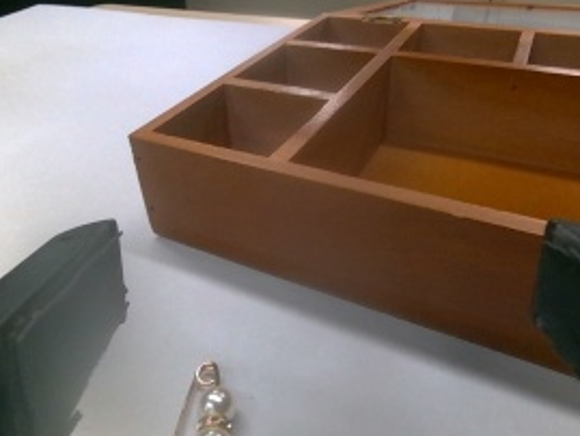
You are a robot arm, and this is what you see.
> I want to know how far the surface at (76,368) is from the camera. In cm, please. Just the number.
7.4
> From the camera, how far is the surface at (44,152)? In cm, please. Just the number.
28.4
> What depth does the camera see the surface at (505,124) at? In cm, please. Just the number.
23.3
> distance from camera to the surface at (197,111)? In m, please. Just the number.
0.209
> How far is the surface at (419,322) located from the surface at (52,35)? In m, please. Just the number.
0.491
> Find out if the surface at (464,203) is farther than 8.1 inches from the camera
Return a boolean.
False
